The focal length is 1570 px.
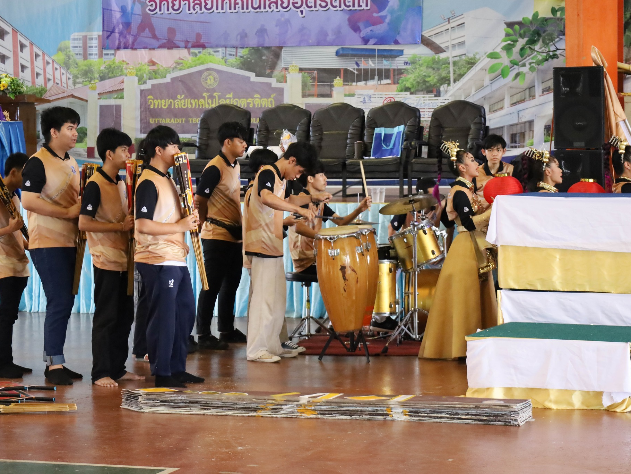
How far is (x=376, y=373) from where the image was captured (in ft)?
31.3

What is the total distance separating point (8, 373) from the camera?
30.5 ft

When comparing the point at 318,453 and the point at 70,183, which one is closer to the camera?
the point at 318,453

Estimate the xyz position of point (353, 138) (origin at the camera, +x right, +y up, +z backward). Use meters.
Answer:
(0.47, 1.22, -19.30)

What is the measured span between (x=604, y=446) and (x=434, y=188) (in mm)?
7001

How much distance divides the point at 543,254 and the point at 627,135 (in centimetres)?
485

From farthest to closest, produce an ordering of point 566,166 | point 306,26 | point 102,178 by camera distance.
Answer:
point 306,26 → point 566,166 → point 102,178

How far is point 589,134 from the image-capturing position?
458 inches

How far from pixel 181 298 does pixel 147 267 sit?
1.03 feet

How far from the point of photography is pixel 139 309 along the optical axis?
10.00 m

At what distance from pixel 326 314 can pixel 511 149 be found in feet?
23.4

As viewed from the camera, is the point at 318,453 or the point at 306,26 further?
the point at 306,26

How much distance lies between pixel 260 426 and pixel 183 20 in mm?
17108

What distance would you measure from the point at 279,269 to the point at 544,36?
11.7 metres

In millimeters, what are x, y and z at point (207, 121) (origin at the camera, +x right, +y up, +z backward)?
(-1396, 1492, -20215)

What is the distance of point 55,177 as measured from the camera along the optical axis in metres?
8.89

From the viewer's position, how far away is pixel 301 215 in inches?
431

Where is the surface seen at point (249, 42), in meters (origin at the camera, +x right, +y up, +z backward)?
(-0.98, 2.87, -23.19)

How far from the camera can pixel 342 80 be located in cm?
2290

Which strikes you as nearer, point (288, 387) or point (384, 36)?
point (288, 387)

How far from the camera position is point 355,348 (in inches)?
438

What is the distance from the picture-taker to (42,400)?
7.84m

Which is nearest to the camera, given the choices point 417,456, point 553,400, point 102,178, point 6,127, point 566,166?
point 417,456
